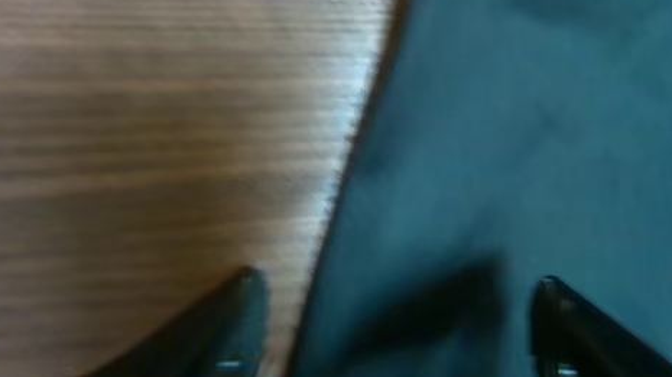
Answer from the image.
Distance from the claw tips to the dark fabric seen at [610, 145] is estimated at 2.7in.
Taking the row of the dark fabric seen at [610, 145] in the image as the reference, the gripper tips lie below it.
